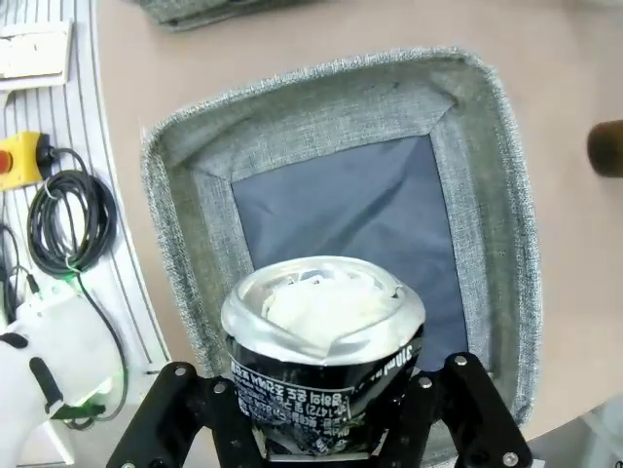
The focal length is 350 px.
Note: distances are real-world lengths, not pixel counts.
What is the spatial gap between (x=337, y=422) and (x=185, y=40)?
30.2 cm

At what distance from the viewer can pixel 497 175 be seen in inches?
8.18

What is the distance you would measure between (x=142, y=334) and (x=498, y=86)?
492 mm

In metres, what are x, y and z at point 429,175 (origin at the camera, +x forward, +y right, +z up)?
(0.258, 0.091, 0.050)

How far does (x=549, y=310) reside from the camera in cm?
28.1

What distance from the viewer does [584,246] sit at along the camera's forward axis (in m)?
0.269

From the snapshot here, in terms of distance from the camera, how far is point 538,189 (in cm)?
26.4

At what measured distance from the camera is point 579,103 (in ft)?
0.814

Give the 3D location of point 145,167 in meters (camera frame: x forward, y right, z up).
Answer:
(0.188, -0.098, 0.043)

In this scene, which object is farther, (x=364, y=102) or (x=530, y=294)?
(x=364, y=102)

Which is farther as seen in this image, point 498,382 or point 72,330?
point 72,330

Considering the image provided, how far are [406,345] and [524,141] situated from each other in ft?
0.830

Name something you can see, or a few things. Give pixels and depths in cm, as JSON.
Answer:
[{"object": "grey basket", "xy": [176, 244], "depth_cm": 20.4}, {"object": "dark blue-black can", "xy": [322, 340], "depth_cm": 9.3}]

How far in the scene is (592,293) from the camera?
10.88 inches

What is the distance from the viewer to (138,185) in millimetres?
272

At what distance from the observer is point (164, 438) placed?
3.20 inches

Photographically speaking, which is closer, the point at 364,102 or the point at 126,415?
the point at 364,102

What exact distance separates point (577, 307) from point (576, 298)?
10 millimetres
